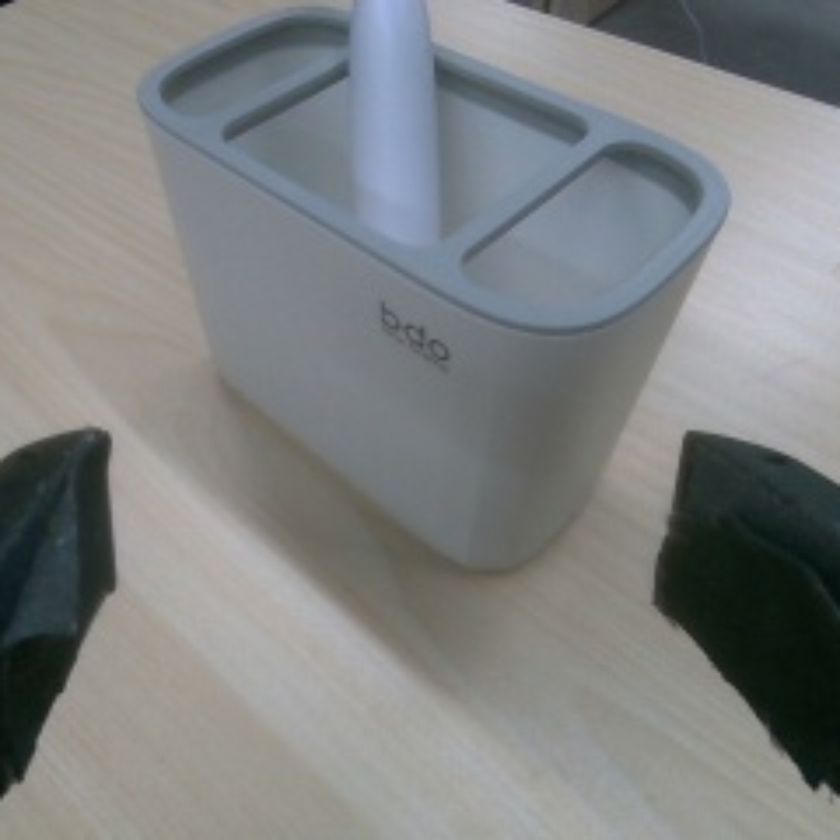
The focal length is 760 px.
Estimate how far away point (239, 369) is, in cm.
26.7
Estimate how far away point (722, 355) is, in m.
0.29
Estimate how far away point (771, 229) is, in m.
0.33
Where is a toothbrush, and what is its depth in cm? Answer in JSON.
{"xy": [393, 61], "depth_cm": 20.0}
